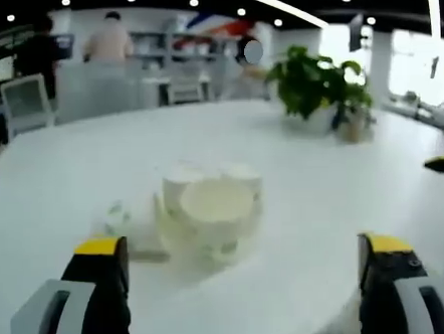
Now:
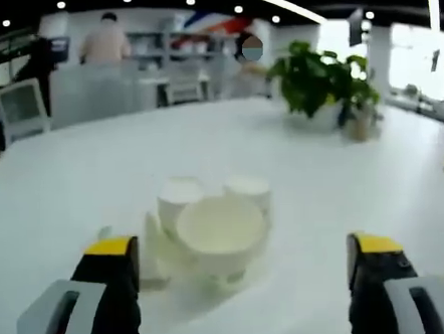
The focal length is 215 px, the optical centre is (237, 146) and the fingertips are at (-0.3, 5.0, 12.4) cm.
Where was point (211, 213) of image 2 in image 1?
[210, 192]
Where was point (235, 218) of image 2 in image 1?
[230, 196]
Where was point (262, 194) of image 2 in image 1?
[254, 180]
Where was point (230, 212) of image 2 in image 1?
[226, 193]
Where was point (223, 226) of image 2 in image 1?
[219, 202]
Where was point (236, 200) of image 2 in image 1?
[231, 183]
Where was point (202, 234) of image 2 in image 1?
[202, 209]
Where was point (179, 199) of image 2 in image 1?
[182, 179]
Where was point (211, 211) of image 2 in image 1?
[210, 191]
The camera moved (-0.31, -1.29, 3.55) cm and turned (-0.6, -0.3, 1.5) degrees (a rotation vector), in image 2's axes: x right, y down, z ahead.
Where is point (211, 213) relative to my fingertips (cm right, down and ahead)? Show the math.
Match in image 1: (210, 192)
Lens distortion: too large to triangulate
Depth by eye ~ 18.1 cm
Right of the camera ~ -2.3 cm
Down from the camera ~ 5.9 cm
From the fingertips = (right, down, depth) - fingertips = (-2.3, 5.9, 18.1) - (-0.3, 5.0, 12.4) = (-2.0, 0.9, 5.7) cm
If I closed now, would that point be between the fingertips? no
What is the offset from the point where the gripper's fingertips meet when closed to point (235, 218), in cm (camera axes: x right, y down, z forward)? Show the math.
Match in image 1: (230, 196)
Lens distortion: too large to triangulate
Depth by eye ~ 17.7 cm
Right of the camera ~ -0.2 cm
Down from the camera ~ 6.2 cm
From the fingertips = (right, down, depth) - fingertips = (-0.2, 6.2, 17.7) - (-0.3, 5.0, 12.4) = (0.1, 1.2, 5.3) cm
If I closed now, would that point be between the fingertips? no
